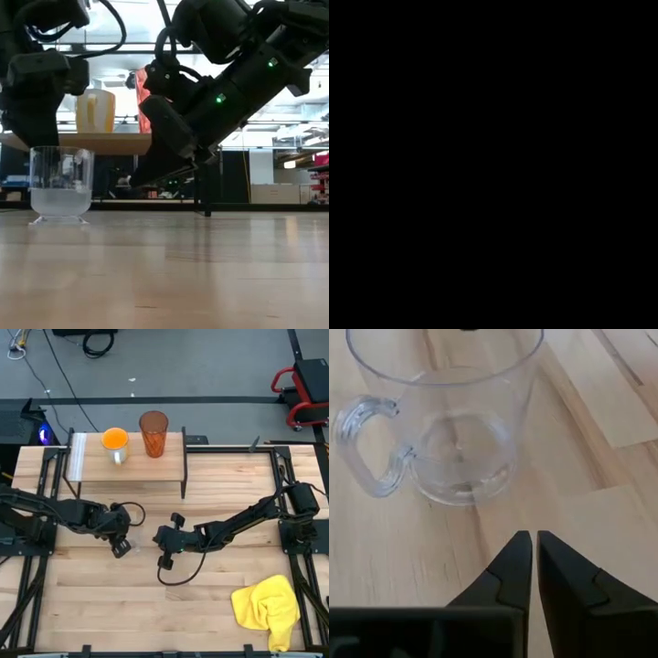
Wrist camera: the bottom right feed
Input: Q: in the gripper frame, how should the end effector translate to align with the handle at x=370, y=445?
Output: To aim the arm at the handle at x=370, y=445, jog it 0.095 m to the left and 0.015 m up.
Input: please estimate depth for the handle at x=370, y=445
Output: The picture puts the handle at x=370, y=445 at a depth of 0.187 m.
